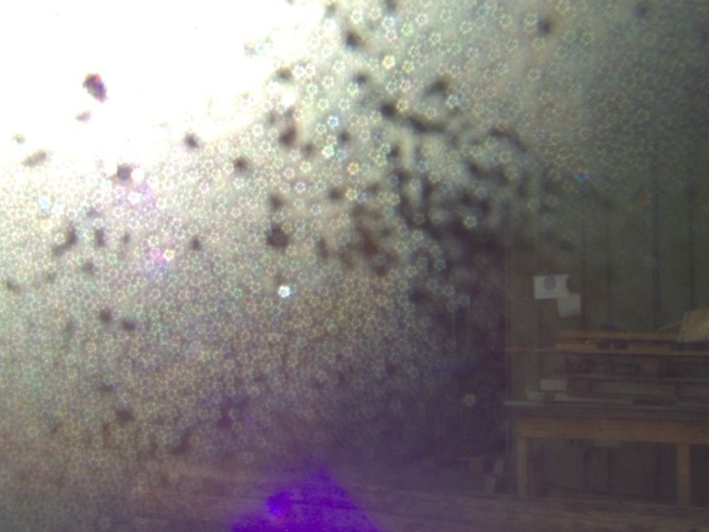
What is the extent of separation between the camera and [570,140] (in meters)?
8.71

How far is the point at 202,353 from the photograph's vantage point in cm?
980

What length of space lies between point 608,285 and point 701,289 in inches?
26.9

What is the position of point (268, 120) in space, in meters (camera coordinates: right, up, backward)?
(-1.47, 2.36, -15.93)

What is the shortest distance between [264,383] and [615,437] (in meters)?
3.78

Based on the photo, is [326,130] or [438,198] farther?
[438,198]

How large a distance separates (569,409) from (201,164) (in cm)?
1299

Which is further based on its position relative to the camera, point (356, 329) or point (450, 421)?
point (356, 329)

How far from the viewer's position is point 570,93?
28.9ft

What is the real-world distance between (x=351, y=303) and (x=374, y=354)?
0.71m

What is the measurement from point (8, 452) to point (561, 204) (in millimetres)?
6944

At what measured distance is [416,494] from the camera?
845 centimetres

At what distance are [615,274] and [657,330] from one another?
1.79 feet

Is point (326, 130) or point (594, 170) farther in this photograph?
point (326, 130)

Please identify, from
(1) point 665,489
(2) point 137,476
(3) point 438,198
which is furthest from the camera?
(3) point 438,198

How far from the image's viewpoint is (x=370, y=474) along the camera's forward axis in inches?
380

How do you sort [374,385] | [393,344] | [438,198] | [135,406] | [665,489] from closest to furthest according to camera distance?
[665,489] → [135,406] → [374,385] → [393,344] → [438,198]

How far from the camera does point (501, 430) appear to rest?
998 cm

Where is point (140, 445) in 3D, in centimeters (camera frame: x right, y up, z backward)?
(-238, -192, -1018)

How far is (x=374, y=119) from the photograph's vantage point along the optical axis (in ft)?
52.2

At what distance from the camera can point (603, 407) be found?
6.67 metres

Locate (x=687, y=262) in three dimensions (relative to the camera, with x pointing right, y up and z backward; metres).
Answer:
(2.53, 0.01, -7.81)

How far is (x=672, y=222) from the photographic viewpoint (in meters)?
7.87
